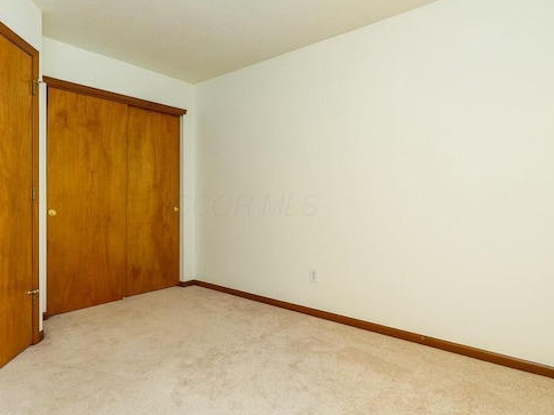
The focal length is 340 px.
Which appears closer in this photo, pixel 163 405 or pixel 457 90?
pixel 163 405

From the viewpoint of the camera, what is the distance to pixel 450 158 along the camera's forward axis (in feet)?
8.36

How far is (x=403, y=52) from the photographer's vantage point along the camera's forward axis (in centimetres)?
272

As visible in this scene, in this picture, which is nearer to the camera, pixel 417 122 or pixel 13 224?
pixel 13 224

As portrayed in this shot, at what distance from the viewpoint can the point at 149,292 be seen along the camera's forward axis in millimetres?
3806

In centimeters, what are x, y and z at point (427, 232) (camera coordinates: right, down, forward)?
(109, 18, 264)

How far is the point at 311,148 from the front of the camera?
3.24 m

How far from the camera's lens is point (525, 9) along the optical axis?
2274mm

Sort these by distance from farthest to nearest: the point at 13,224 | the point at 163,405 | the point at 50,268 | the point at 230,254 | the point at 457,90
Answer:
the point at 230,254 > the point at 50,268 > the point at 457,90 > the point at 13,224 > the point at 163,405

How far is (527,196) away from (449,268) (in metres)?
0.66

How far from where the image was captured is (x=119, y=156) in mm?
3470

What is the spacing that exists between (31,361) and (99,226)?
1488mm

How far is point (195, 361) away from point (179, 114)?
9.46 feet

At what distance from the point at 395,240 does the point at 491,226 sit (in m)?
0.63

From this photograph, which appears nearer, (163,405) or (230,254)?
(163,405)

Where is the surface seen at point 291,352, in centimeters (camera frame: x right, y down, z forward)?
(9, 101, 242)

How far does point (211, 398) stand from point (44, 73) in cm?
297

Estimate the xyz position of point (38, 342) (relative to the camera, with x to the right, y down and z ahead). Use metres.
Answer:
(-1.74, 0.99, 2.35)

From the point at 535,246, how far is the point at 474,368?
0.85m

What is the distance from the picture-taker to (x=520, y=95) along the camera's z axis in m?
2.31

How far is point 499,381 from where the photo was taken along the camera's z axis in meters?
2.16

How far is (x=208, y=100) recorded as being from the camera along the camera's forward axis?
4.08 m

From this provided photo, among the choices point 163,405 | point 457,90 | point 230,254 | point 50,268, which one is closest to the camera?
point 163,405
